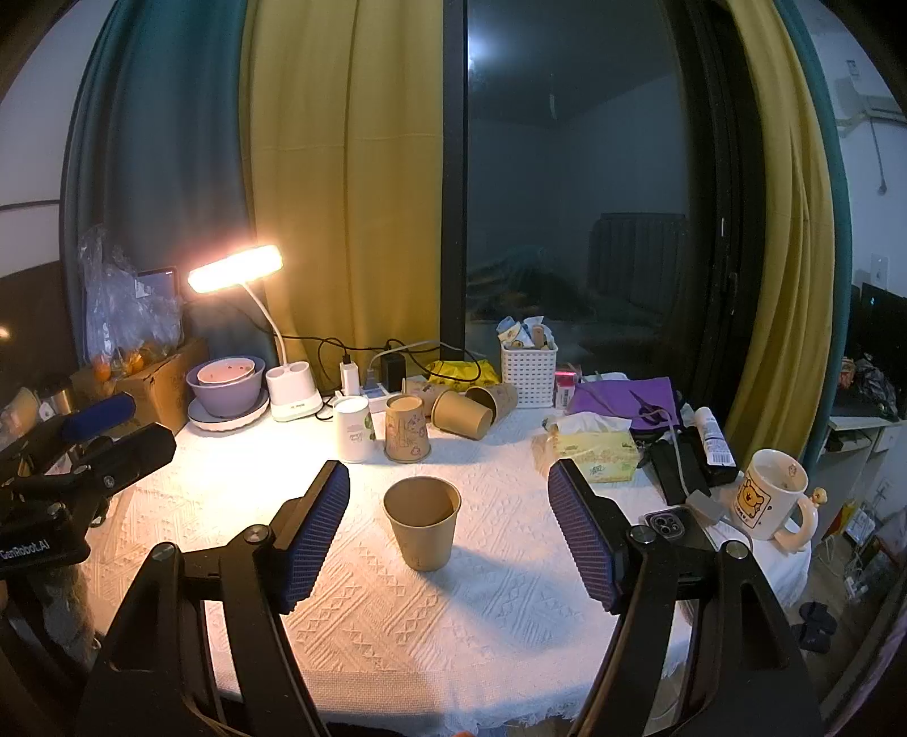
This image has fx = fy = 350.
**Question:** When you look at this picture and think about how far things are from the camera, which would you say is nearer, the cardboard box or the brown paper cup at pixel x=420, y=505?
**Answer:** The brown paper cup.

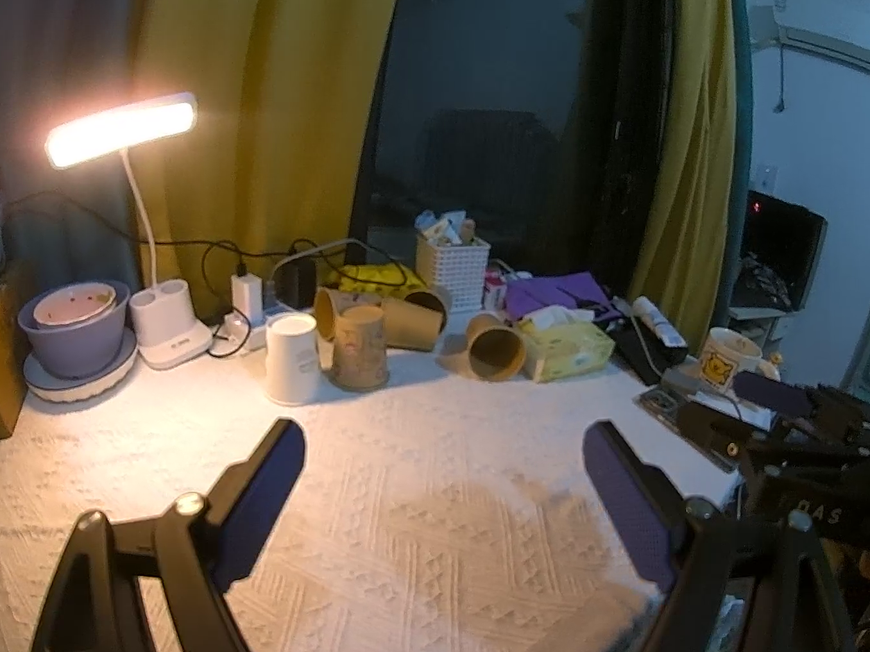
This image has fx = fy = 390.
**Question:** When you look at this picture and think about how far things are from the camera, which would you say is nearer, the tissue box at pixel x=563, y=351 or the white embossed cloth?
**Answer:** The white embossed cloth.

